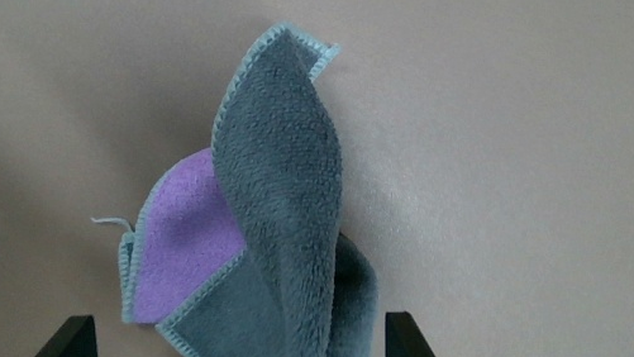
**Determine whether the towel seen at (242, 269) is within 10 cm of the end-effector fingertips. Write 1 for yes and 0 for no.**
1

